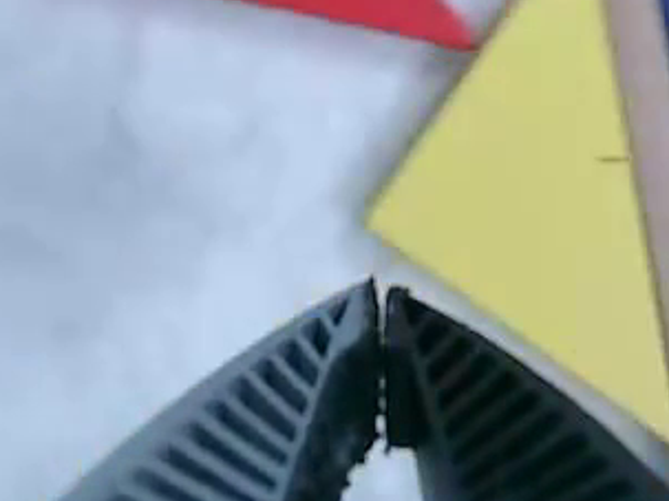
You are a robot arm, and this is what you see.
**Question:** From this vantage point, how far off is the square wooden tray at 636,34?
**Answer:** Approx. 17.1 cm

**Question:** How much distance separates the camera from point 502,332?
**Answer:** Approx. 18.4 cm

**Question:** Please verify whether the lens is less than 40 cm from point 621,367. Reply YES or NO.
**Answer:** YES

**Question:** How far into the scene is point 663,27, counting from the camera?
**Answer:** Approx. 17.0 cm

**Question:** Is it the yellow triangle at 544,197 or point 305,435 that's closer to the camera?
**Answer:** Point 305,435

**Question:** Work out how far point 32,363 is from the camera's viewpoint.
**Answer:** Approx. 18.4 cm

